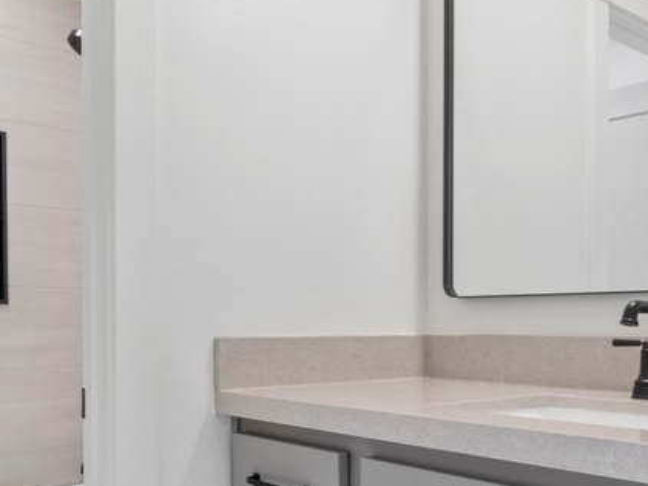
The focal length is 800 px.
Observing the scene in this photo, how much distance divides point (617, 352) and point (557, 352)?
130 mm

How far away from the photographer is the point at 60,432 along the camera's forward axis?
10.6 ft

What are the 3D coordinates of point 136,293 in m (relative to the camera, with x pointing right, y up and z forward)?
(-0.31, -0.09, 1.37)

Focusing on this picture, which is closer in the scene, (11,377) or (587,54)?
(587,54)

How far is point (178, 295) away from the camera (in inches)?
56.3

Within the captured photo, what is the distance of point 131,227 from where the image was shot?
138cm

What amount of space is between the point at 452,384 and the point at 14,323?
211 centimetres

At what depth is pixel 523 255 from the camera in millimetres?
1678

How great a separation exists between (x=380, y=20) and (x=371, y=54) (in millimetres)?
83

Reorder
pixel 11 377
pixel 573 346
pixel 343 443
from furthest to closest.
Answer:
pixel 11 377 > pixel 573 346 > pixel 343 443

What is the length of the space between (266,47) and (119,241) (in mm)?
499

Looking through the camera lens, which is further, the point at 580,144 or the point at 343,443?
the point at 580,144

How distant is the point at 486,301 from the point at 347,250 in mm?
325

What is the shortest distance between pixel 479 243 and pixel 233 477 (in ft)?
2.39

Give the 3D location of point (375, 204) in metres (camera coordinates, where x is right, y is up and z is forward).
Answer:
(0.12, 0.08, 1.78)

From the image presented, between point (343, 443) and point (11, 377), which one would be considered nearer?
point (343, 443)

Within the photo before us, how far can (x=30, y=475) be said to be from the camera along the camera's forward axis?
3.15m

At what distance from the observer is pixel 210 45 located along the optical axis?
1.53 meters

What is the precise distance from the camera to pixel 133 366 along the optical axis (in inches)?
53.3

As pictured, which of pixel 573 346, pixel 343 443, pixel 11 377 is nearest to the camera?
pixel 343 443

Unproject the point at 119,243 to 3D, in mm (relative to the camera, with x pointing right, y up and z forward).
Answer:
(-330, -6, 1359)

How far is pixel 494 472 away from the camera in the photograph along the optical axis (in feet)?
3.30

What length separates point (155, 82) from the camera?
4.72 ft
